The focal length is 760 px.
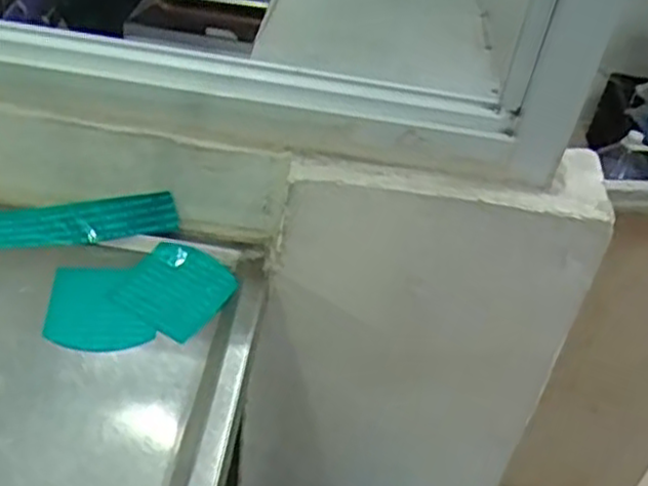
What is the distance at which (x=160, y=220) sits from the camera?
2.446 ft

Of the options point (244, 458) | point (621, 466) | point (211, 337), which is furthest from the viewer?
point (621, 466)

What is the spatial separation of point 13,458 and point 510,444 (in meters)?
0.54

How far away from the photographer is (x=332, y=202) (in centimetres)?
68.6

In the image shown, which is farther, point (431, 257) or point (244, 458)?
point (244, 458)

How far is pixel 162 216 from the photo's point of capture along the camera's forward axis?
0.74 m

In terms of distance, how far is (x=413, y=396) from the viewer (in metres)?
0.83

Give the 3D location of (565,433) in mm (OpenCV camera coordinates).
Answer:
(386, 304, 1237)

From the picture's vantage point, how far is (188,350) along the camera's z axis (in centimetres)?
66.3

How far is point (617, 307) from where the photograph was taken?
105.7 centimetres

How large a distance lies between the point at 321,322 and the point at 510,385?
213mm

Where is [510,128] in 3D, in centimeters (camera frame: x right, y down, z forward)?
(16.3, -10.0, 67.7)

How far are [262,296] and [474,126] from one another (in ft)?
0.80

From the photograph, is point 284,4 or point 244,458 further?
point 284,4

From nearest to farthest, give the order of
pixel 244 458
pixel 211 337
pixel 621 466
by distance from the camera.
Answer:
pixel 211 337
pixel 244 458
pixel 621 466

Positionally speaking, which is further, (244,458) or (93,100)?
(244,458)

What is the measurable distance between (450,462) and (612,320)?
332 millimetres

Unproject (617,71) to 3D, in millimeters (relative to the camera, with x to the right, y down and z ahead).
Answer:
(921, -539, 2429)

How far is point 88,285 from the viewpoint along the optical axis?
27.72 inches

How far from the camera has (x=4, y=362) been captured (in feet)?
2.05

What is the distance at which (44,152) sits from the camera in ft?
2.34

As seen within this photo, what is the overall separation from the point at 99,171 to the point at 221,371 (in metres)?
0.24

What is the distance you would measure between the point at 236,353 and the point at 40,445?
0.557ft
